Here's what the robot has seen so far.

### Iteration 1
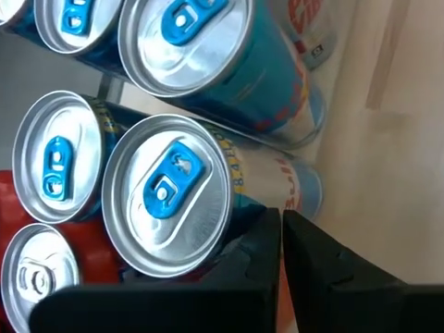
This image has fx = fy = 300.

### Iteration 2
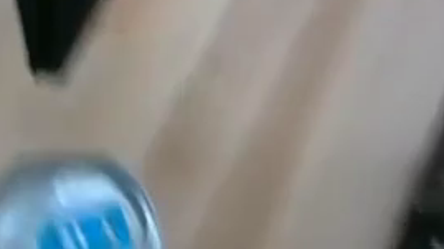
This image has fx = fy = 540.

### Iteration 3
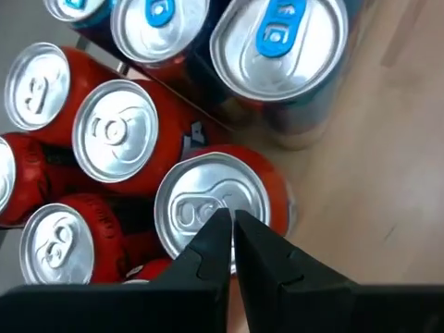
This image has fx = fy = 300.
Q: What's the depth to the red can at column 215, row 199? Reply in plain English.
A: The distance between the lens and the red can at column 215, row 199 is 132 millimeters.
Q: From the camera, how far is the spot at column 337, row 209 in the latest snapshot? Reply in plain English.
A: The distance between the lens and the spot at column 337, row 209 in the latest snapshot is 275 millimeters.
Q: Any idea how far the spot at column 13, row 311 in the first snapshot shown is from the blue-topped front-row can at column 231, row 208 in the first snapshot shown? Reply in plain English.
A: The actual distance between the spot at column 13, row 311 in the first snapshot shown and the blue-topped front-row can at column 231, row 208 in the first snapshot shown is close to 130 millimeters.
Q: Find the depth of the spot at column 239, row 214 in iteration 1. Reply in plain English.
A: Looking through the camera, the spot at column 239, row 214 in iteration 1 is about 93 millimeters away.
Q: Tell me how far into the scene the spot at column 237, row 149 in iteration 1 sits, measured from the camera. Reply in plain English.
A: The estimated depth of the spot at column 237, row 149 in iteration 1 from the camera is 102 millimeters.
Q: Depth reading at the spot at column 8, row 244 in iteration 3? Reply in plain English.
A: In camera coordinates, the spot at column 8, row 244 in iteration 3 has a depth of 1520 millimeters.
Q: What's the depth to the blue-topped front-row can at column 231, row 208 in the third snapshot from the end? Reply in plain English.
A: The blue-topped front-row can at column 231, row 208 in the third snapshot from the end sits 90 millimeters from the camera.
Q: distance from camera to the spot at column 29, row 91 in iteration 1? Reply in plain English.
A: The estimated depth of the spot at column 29, row 91 in iteration 1 from the camera is 1893 millimeters.
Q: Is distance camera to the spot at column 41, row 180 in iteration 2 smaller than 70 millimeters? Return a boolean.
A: false
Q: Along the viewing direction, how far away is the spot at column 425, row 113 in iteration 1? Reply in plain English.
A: The distance from the camera to the spot at column 425, row 113 in iteration 1 is 212 millimeters.
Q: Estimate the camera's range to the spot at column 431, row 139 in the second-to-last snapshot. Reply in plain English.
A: The camera is separated from the spot at column 431, row 139 in the second-to-last snapshot by 339 millimeters.
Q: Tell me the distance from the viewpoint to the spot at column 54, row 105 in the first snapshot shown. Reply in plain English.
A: The spot at column 54, row 105 in the first snapshot shown has a depth from the camera of 125 millimeters.
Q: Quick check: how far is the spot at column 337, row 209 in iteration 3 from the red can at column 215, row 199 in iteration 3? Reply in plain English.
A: Straight-line distance, the spot at column 337, row 209 in iteration 3 to the red can at column 215, row 199 in iteration 3: 180 millimeters.
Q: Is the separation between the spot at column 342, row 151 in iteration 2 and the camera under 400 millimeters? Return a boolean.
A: true
